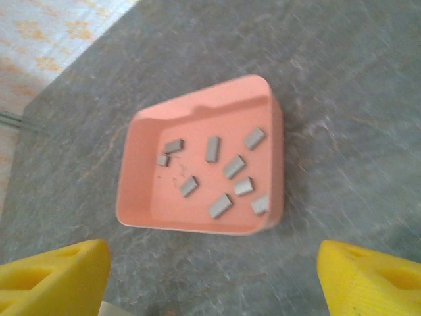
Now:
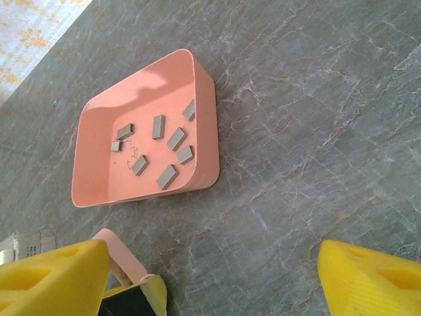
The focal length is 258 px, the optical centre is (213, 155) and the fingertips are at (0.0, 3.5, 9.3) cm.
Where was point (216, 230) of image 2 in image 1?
[273, 276]
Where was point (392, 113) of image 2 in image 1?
out of view
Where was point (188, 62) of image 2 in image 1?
[261, 89]
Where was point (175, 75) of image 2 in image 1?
[241, 98]
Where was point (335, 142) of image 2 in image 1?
out of view
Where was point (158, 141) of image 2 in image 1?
[212, 164]
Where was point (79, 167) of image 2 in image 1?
[125, 180]
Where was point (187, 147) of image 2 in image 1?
[246, 179]
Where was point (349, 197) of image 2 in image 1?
out of view
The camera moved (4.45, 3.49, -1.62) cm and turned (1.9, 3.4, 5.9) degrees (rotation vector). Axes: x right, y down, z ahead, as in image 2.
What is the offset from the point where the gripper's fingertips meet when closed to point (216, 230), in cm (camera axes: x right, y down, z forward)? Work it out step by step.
Match in image 1: (273, 276)
Lens distortion: small
Without the rotation = (273, 276) rotated by (-1.9, -3.4, -5.9) degrees = (270, 279)
Disparity in x = 270 − 216 = 54 px
Pixels from centre = 270 − 213 = 57 px
Depth = (focal length × move right − pixels from centre × move ahead) ÷ disparity = (258 × 4.45 − 57 × (-1.62)) ÷ 54 = (1148.1 − (-92.34)) ÷ 54 = 1240.44 ÷ 54 = 23.0 cm
Right of the camera = (x − centre x) × depth ÷ focal length = (216 − 213) × 23.0 ÷ 258 = 0.3 cm
Down from the camera = (y − centre y) × depth ÷ focal length = (230 − 155) × 23.0 ÷ 258 = 6.7 cm
From the fingertips = (right, down, depth) − fingertips = (0.3, 6.7, 23.0) − (0.0, 3.5, 9.3) = (0.3, 3.2, 13.7) cm
Between the fingers? no
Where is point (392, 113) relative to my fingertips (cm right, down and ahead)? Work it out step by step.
Match in image 1: out of view, so can't triangulate
Estimated depth ≈ 16.7 cm
Right of the camera ≈ 11.8 cm
Down from the camera ≈ -2.8 cm
From the fingertips = (right, down, depth) − fingertips = (11.8, -2.8, 16.7) − (0.0, 3.5, 9.3) = (11.8, -6.3, 7.4) cm
Between the fingers? no
